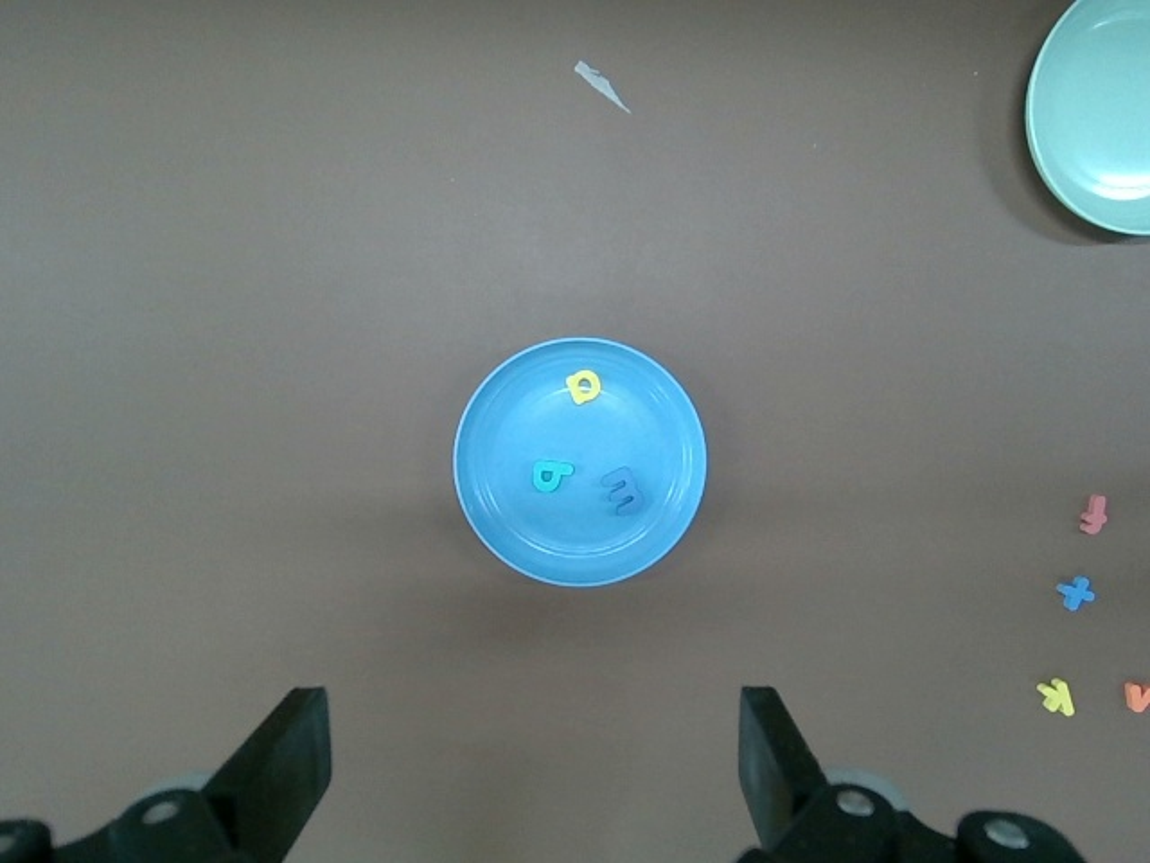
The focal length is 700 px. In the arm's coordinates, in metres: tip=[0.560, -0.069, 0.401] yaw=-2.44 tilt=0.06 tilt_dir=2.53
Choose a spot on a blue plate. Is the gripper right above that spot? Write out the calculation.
Blue plate: at (581, 448)
Spot straight below the gripper: (560, 445)
Gap right in the picture ~ 0.017 m
Gap up in the picture ~ -0.004 m
Picture right, in the arm's axes = (cos(yaw), sin(yaw)) = (cos(-2.44), sin(-2.44)) = (-0.764, -0.645)
Picture up, in the arm's axes = (-sin(yaw), cos(yaw)) = (0.645, -0.764)
Move = gap right * picture right + gap up * picture up = 0.017 * (-0.764, -0.645) + (-0.004) * (0.645, -0.764) = (-0.016, -0.008) m
Goal = tip + move = (0.560, -0.069) + (-0.016, -0.008) = (0.544, -0.077) m
Distance to move = sqrt((-0.016)**2 + (-0.008)**2) = 0.018 m
Lined up (within 0.02 m)? 0.018 < 0.02, so yes
